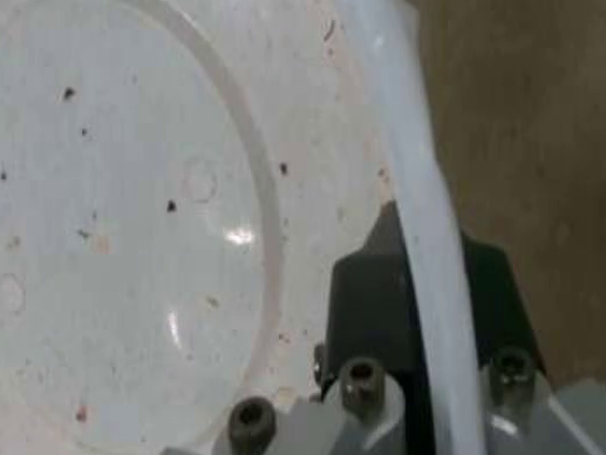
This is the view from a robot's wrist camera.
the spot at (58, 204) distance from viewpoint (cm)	19.1
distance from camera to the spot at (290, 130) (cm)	16.3
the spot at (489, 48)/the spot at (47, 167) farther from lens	spot at (489, 48)
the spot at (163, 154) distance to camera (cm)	17.9
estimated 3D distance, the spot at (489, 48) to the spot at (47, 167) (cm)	61.5
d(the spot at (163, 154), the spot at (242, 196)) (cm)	2.7
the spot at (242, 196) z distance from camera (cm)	17.3
